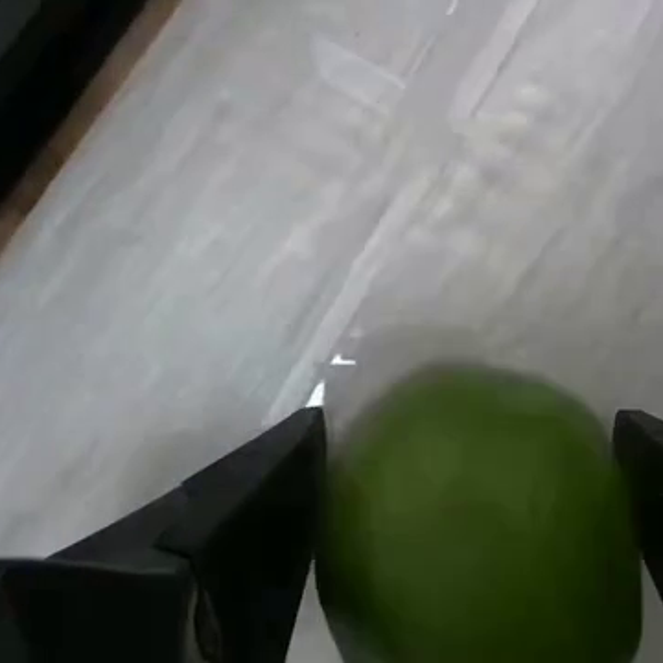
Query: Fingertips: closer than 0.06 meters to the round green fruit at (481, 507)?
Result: Yes
